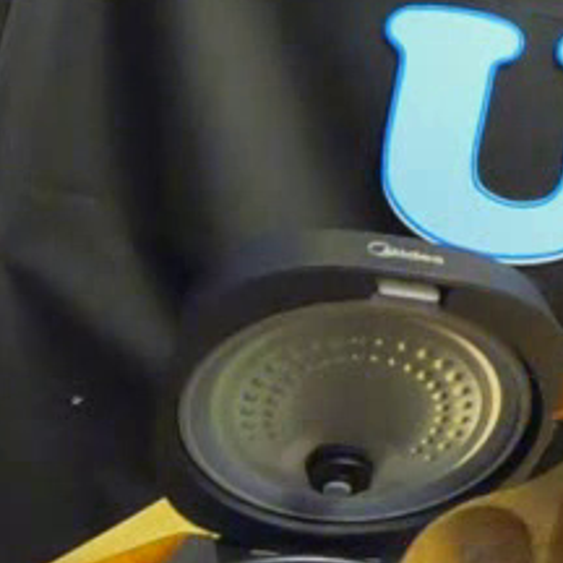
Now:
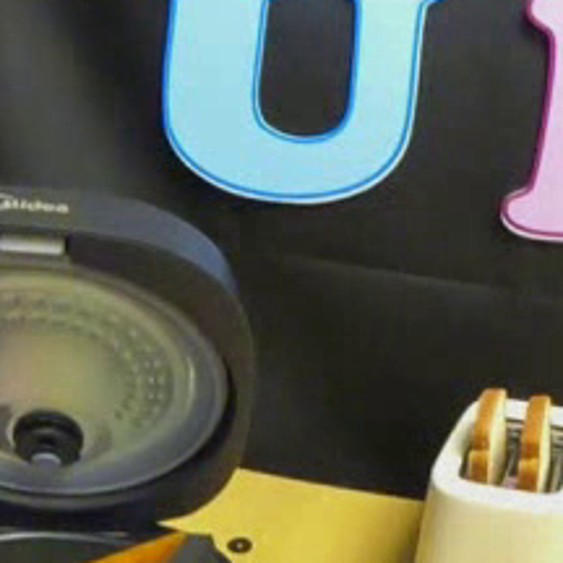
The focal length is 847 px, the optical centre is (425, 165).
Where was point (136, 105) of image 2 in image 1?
[356, 155]
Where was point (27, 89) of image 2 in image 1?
[246, 129]
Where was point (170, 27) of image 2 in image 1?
[397, 84]
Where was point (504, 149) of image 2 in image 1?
out of view
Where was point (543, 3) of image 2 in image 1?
out of view
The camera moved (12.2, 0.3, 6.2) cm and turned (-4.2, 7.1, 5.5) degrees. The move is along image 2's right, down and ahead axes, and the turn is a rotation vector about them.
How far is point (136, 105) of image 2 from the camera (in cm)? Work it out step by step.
Same point in image 1: (356, 155)
Lens distortion: too large to triangulate
Estimated depth ≈ 93.4 cm
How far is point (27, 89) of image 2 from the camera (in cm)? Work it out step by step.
Same point in image 1: (246, 129)
Lens distortion: too large to triangulate
Estimated depth ≈ 93.3 cm
